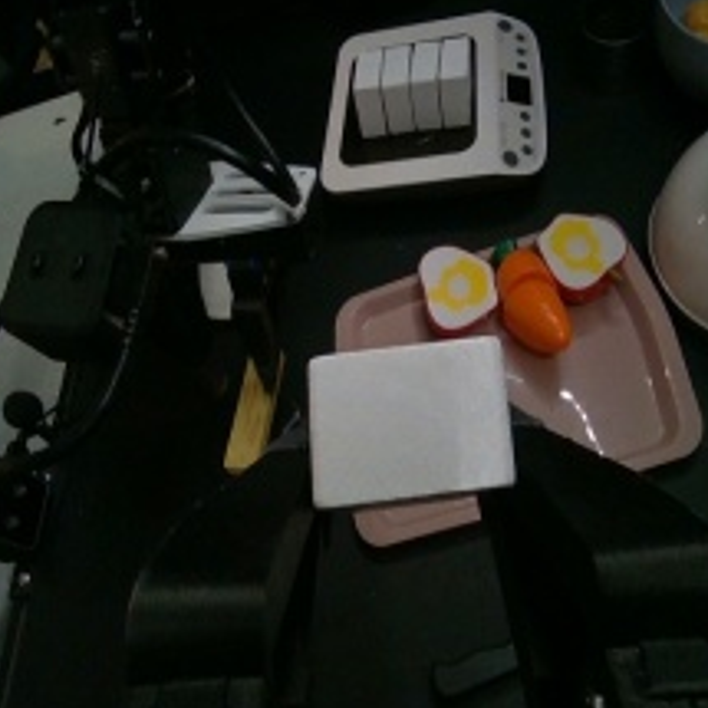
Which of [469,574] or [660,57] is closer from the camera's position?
[469,574]

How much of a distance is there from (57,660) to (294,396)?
0.207 metres

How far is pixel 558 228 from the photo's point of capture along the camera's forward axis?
0.365m

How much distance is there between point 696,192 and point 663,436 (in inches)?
4.75

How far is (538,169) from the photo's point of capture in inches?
15.71

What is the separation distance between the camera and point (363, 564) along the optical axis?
33.0 centimetres

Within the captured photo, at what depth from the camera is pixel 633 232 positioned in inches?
14.95

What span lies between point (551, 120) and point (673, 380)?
21.3 centimetres

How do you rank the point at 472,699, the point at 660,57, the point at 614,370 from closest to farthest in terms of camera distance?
1. the point at 472,699
2. the point at 614,370
3. the point at 660,57

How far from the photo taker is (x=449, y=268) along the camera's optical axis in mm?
377

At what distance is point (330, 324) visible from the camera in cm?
41.2

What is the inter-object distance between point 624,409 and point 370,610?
188mm

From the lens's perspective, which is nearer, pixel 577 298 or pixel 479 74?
pixel 577 298

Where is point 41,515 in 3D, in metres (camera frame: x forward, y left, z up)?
(0.393, 0.233, -0.090)

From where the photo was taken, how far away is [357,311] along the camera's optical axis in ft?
1.309

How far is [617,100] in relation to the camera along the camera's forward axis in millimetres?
437

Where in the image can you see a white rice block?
[413, 436]

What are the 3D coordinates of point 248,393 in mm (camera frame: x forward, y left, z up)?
(392, 79, -22)
